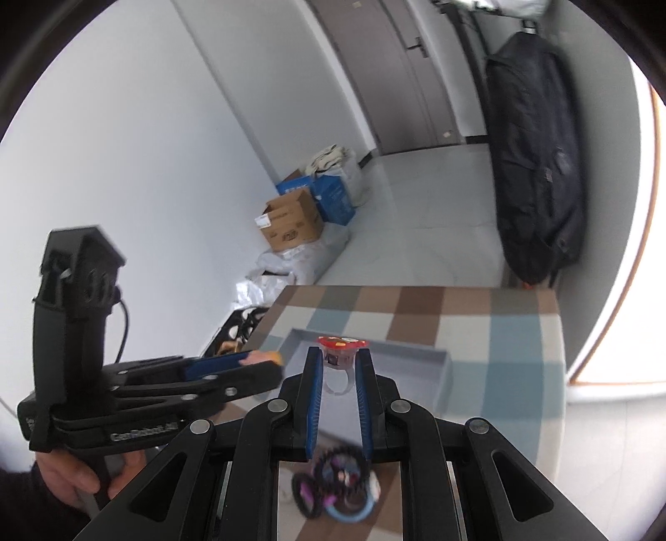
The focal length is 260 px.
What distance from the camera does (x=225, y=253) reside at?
1.123 m

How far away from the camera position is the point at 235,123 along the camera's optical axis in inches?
41.66

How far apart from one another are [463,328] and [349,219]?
4.342 ft

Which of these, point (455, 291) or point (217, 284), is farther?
point (217, 284)

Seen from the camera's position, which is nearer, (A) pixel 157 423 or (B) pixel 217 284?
(A) pixel 157 423

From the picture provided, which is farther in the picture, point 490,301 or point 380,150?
point 380,150

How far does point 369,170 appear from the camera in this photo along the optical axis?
2.087m

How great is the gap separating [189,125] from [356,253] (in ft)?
3.427

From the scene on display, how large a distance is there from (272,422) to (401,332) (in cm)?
25.9

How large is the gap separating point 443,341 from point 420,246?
889 mm

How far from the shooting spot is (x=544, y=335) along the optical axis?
0.698ft

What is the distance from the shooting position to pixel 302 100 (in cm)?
147.2

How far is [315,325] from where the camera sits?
37.5cm

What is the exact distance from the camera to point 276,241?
1.243 metres

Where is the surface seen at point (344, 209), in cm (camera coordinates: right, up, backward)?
(3.0, 46.8, -145.3)

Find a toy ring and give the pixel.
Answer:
[341, 364]

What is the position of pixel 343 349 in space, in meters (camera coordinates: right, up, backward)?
(0.002, -0.030, -0.126)

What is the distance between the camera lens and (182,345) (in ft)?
3.135
